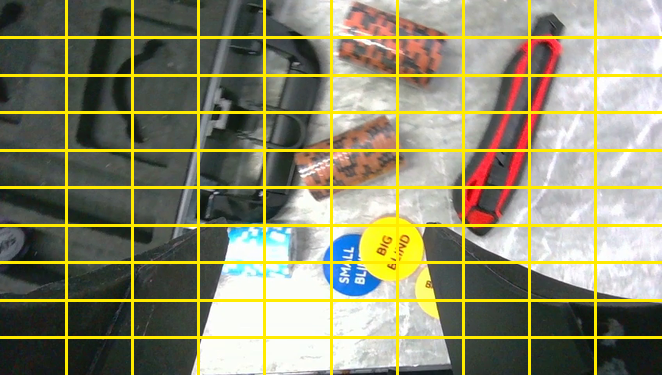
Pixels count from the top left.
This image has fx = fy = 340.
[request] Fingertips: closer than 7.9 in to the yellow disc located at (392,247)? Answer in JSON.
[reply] {"answer": true}
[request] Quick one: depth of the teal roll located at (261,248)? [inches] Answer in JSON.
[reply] {"answer_in": 9.2}
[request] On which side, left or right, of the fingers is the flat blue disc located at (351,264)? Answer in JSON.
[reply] {"answer": "right"}
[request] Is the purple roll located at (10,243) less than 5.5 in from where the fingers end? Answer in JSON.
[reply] {"answer": false}
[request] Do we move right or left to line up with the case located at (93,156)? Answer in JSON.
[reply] {"answer": "left"}
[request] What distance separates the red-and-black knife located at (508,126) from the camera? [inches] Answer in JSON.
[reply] {"answer_in": 9.4}
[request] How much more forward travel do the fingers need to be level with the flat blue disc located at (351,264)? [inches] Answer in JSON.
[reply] {"answer_in": 1.6}
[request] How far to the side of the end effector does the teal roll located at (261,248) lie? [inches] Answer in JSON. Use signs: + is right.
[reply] {"right_in": -1.8}
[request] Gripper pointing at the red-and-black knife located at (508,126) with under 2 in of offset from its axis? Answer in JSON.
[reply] {"answer": false}
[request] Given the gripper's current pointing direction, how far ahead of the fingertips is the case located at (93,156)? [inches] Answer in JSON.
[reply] {"answer_in": 2.9}
